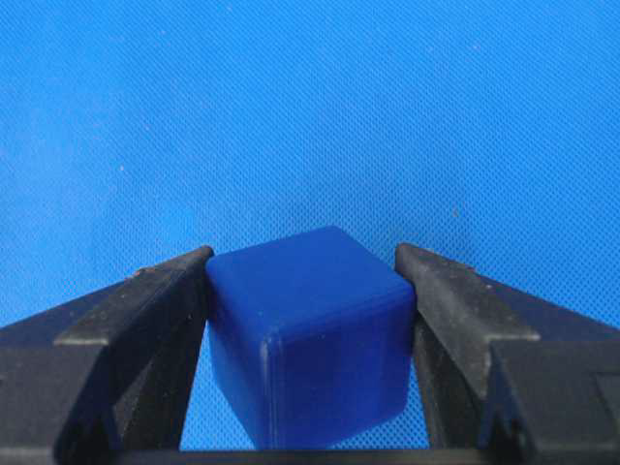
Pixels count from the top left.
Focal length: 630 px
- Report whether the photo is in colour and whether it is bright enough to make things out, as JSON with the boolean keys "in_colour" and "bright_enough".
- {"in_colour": true, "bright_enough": true}
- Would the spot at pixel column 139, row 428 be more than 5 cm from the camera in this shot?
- yes
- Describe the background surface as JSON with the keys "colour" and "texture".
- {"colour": "blue", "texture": "finely woven or dotted"}
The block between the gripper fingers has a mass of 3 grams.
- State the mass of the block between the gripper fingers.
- The block has a mass of 3 grams.
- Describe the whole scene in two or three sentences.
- A dark blue block sits between the two dark fingers of a gripper at the bottom of the view. Behind it is a plain, lighter blue surface with a fine texture. Nothing else is on the visible part of the surface.
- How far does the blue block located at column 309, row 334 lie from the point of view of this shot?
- roughly 11.8 cm
